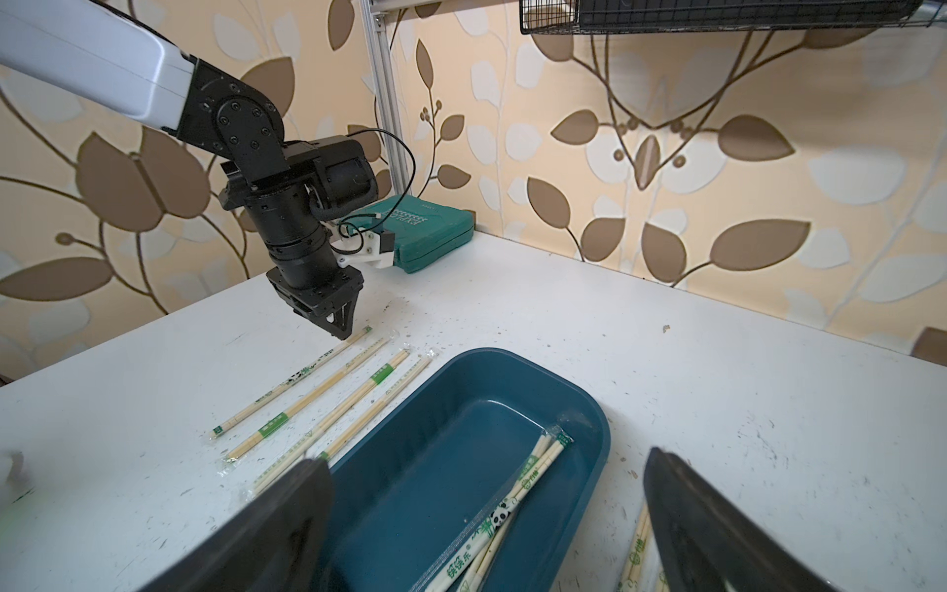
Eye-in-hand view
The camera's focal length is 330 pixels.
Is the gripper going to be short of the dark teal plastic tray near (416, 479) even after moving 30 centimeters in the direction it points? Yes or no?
No.

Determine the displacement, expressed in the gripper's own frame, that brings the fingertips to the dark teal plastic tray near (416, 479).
0.062 meters to the left, 0.196 meters down, 0.139 meters forward.

